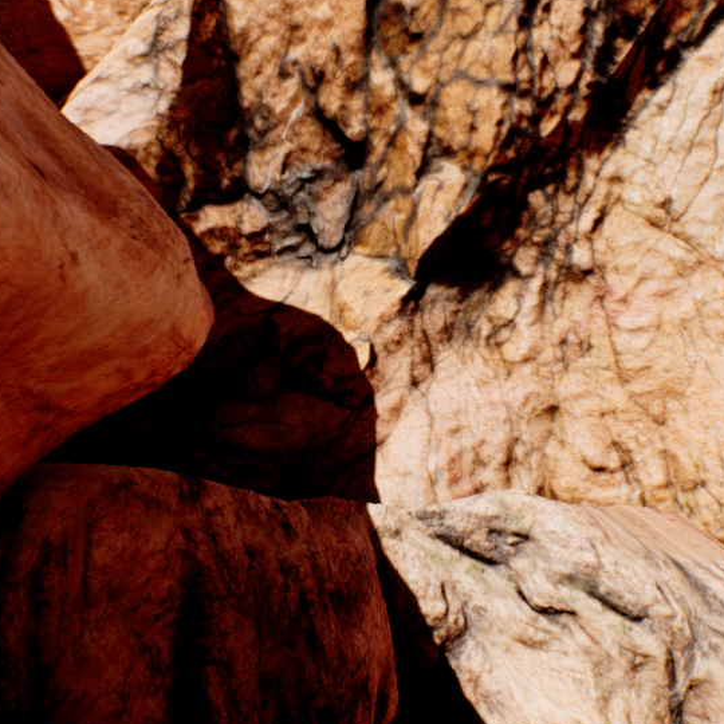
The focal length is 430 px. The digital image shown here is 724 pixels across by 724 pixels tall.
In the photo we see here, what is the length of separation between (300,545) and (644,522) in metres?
8.76

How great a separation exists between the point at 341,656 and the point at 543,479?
29.2 feet

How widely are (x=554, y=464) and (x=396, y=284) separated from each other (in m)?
7.30

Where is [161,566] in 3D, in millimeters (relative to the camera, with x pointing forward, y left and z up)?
(6072, 2879, -2928)

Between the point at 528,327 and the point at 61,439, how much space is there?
1258 centimetres

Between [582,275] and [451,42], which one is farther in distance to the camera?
[582,275]

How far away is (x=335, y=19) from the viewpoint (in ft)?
42.6

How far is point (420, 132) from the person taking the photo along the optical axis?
1279cm

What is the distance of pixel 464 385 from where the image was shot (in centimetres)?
1348

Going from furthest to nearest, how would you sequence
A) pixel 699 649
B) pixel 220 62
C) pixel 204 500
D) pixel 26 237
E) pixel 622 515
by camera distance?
1. pixel 220 62
2. pixel 622 515
3. pixel 699 649
4. pixel 204 500
5. pixel 26 237

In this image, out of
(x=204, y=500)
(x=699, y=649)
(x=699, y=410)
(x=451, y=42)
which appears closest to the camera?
(x=204, y=500)

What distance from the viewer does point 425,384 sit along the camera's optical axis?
13.4m

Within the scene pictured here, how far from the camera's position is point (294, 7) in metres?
13.4

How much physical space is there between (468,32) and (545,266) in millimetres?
6832

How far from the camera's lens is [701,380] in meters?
13.3

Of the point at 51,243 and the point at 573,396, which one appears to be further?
the point at 573,396

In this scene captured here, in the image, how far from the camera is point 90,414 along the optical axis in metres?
6.70

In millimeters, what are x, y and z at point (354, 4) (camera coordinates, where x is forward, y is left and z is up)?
(12638, 233, 10643)

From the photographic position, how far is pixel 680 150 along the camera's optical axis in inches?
529

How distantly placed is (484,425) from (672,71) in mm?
12102

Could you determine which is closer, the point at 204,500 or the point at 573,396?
the point at 204,500

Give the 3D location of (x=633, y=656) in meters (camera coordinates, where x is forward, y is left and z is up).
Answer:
(8.81, -5.36, -5.82)

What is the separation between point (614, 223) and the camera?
44.7 feet
